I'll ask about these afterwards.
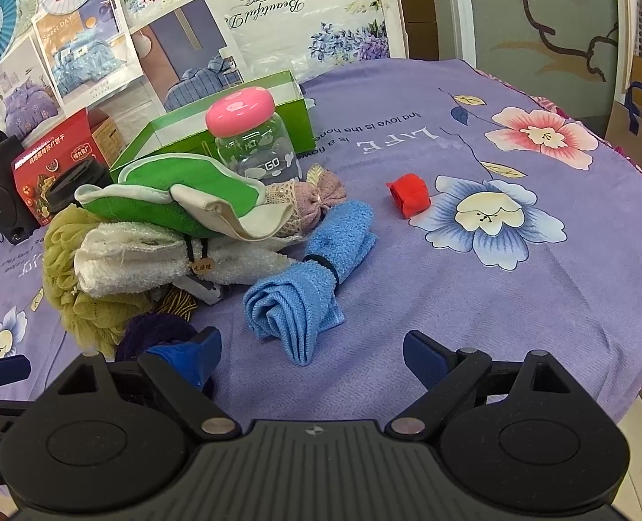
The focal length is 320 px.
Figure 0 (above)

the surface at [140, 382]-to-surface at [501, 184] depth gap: 0.203 meters
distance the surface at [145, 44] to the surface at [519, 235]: 0.648 meters
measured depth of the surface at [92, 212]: 0.185 meters
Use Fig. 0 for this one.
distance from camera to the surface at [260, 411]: 0.177 meters
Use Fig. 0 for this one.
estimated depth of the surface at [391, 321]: 0.198 meters
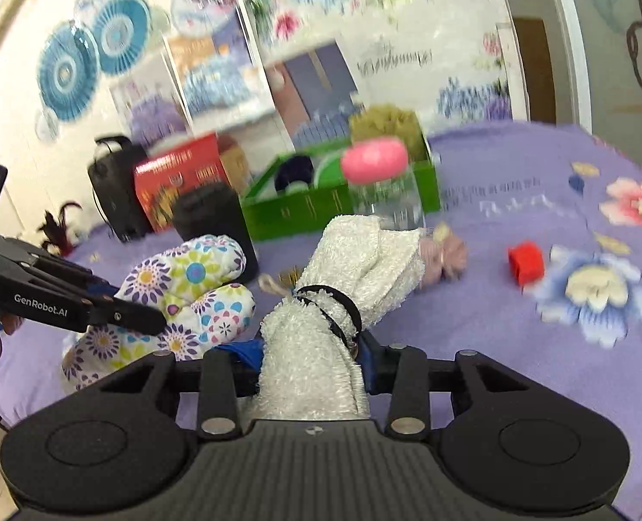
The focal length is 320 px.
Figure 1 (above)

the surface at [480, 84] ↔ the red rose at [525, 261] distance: 0.460 meters
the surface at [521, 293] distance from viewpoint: 0.232 meters
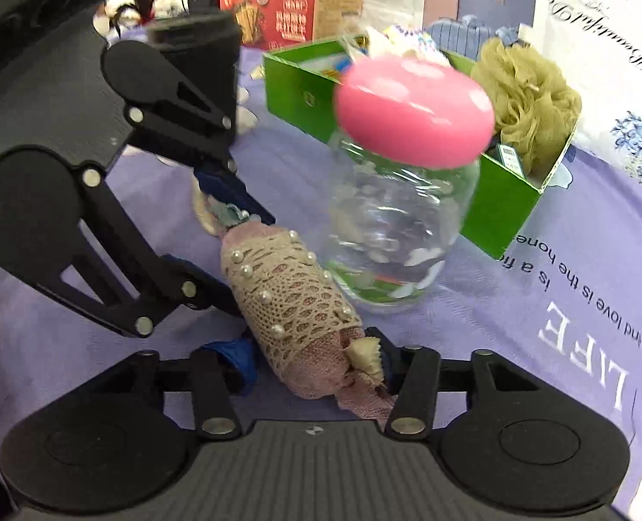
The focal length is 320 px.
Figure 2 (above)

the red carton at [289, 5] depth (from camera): 0.365 meters
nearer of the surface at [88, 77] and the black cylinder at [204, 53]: The surface at [88, 77]
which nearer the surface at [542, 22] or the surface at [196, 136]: The surface at [196, 136]
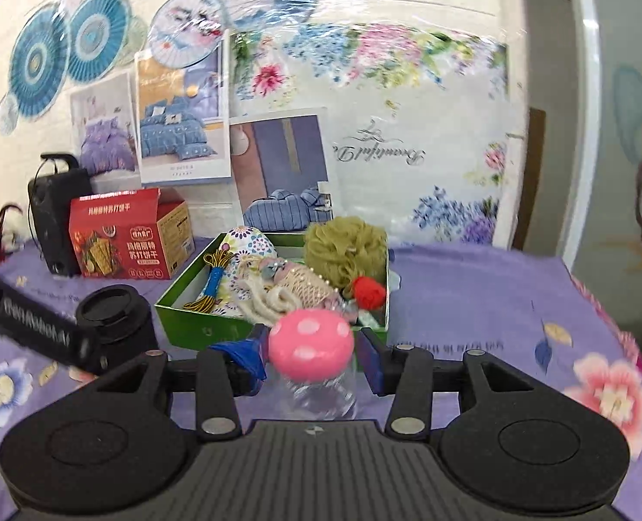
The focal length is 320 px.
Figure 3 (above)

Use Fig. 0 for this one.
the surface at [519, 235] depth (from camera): 0.221 meters
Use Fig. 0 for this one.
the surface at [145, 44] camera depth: 0.431 meters
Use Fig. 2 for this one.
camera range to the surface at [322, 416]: 0.139 meters
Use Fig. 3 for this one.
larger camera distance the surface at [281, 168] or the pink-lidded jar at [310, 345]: The surface at [281, 168]
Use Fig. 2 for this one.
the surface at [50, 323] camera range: 0.146 meters
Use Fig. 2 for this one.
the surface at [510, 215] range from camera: 0.179 meters
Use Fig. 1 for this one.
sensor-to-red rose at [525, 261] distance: 0.232 meters
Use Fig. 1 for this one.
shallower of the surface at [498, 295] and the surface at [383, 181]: The surface at [498, 295]
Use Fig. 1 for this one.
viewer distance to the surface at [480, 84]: 0.505 meters
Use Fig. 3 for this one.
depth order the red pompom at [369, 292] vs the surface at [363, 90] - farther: The surface at [363, 90]
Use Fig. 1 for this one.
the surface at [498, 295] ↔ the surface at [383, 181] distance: 0.142 meters
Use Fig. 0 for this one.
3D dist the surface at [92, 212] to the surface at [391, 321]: 0.218 meters
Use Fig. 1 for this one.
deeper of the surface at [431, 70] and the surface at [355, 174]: The surface at [431, 70]
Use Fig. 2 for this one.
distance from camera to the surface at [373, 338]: 0.123 meters
